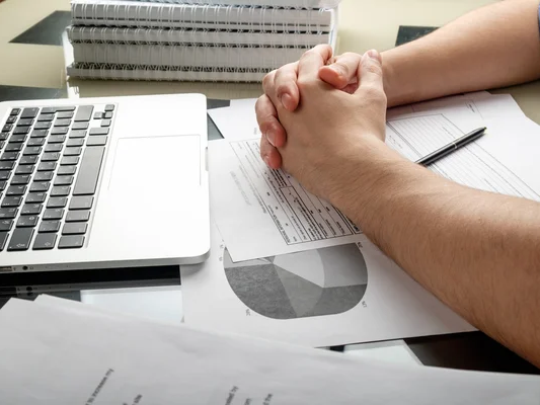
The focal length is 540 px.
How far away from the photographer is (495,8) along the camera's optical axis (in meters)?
0.87

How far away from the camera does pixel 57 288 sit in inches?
20.3

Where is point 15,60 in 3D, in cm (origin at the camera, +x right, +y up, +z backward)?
(-44, 24, -93)

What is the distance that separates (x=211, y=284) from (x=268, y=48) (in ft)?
1.55

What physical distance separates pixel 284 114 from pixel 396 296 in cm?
30

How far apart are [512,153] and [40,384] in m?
0.59

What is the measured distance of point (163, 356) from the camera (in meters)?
0.40

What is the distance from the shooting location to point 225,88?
34.3 inches

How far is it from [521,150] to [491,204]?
0.76 ft

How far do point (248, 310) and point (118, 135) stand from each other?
0.33 m

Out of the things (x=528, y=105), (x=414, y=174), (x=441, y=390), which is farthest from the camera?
(x=528, y=105)

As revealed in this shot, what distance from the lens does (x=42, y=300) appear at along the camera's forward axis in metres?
0.45

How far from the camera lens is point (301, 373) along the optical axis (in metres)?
0.38

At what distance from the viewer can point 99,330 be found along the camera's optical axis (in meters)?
0.42

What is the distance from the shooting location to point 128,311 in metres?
0.49

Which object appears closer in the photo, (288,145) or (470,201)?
(470,201)

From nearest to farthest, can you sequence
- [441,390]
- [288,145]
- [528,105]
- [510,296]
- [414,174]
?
[441,390] < [510,296] < [414,174] < [288,145] < [528,105]

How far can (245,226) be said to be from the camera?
0.58m

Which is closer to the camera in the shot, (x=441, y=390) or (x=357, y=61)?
(x=441, y=390)

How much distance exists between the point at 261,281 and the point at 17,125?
41 centimetres

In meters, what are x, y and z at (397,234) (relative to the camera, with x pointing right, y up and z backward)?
(0.12, -0.03, -0.52)

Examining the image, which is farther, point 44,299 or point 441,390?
point 44,299

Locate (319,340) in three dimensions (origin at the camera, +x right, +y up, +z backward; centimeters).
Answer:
(4, -11, -45)
